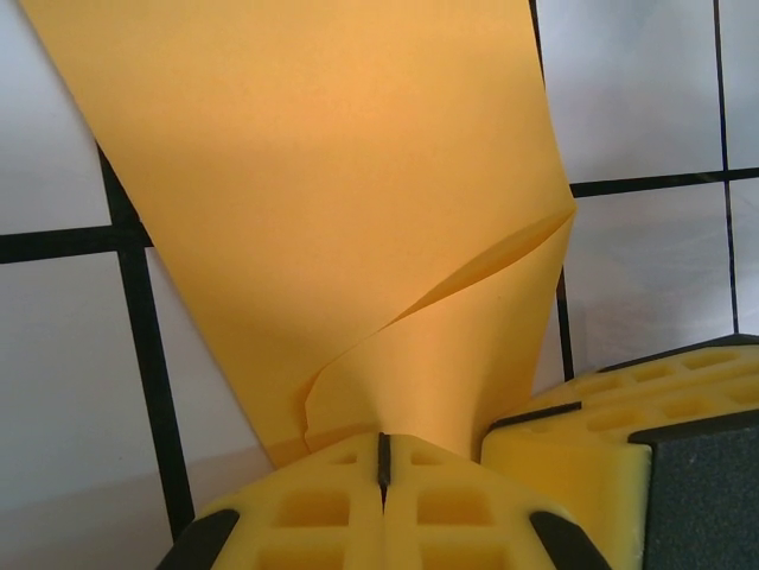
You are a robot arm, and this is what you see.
Determine the lateral and vertical displacement of the end effector required to align it with the creased orange paper at (345, 202) in the tool frame. Answer in m. Leave out the unit. Positive means right and up. Answer: (-0.008, +0.046)
